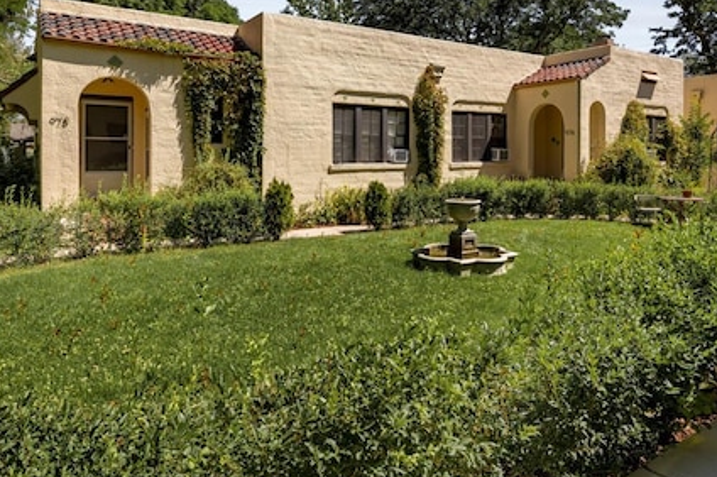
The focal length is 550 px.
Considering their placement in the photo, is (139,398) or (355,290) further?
(355,290)

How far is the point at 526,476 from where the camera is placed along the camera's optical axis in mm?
3220

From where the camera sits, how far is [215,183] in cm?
1318

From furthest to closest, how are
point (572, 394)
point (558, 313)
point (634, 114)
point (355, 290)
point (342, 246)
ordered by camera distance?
point (634, 114) → point (342, 246) → point (355, 290) → point (558, 313) → point (572, 394)

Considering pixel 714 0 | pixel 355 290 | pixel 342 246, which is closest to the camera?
pixel 355 290

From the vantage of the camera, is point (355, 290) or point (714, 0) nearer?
point (355, 290)

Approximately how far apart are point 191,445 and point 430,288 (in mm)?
5778

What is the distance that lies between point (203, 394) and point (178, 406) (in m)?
0.41

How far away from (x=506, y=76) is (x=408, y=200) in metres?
7.58

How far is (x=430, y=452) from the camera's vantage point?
2.45 m

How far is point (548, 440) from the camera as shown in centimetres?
314

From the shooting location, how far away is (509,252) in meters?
9.47

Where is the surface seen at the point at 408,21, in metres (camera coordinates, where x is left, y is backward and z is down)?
(-3.68, -39.45, -15.90)

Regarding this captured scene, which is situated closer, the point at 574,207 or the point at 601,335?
the point at 601,335

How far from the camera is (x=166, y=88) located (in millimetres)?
13342

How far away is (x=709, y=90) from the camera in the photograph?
889 inches

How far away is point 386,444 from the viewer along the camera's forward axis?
2399 millimetres

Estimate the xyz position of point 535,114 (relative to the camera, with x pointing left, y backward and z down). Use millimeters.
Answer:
(-6355, -19126, -4472)

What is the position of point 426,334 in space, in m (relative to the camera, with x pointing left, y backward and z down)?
(-0.37, -2.98, 0.51)

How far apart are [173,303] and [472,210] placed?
15.4ft

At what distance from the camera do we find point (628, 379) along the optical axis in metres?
3.25

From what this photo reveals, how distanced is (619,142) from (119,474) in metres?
18.3

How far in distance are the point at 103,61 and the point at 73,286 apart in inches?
260
